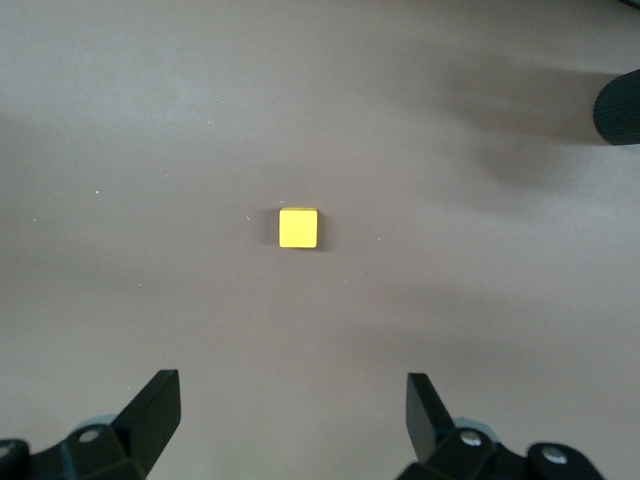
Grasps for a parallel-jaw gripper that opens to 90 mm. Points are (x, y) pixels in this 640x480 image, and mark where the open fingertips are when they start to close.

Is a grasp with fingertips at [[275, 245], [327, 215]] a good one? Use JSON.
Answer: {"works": true}

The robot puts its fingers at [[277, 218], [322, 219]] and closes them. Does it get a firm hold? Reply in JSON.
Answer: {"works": true}

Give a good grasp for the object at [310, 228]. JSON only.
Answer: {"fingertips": [[275, 225], [323, 225]]}

